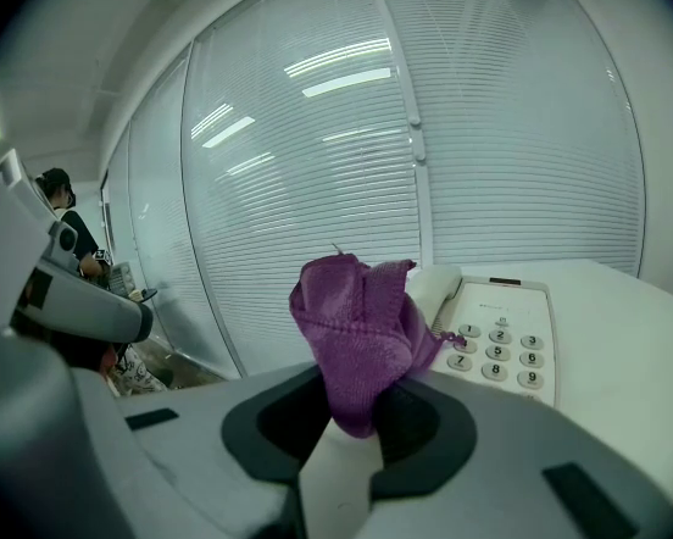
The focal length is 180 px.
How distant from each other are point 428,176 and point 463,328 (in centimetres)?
46.6

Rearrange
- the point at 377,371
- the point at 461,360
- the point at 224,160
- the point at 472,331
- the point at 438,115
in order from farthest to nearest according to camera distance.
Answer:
the point at 224,160
the point at 438,115
the point at 472,331
the point at 461,360
the point at 377,371

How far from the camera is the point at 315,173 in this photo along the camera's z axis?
0.559 metres

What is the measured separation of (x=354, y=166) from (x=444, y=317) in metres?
0.505

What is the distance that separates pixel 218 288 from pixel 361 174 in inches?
34.64

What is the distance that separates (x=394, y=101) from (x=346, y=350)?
0.650m

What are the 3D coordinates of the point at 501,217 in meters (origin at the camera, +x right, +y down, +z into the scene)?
(0.491, -0.153, 0.418)

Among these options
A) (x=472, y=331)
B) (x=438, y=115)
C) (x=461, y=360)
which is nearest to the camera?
(x=461, y=360)

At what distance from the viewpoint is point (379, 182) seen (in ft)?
1.670

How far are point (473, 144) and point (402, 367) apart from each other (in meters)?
0.620

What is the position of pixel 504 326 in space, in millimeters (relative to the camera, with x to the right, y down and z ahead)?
(170, 60, 142)

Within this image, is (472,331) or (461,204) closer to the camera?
(472,331)

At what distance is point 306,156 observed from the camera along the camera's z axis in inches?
21.56

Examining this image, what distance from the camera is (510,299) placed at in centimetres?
16.3

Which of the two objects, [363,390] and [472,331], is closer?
[363,390]

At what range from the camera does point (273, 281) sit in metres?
0.748

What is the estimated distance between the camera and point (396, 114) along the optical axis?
42.5 cm

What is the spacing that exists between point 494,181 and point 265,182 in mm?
760

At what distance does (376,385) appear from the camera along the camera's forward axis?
81mm

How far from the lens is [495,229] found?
0.435 meters

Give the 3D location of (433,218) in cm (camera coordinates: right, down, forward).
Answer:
(28.7, -15.0, 49.2)

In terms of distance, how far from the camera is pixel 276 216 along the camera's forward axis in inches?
25.62

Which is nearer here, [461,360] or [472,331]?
[461,360]
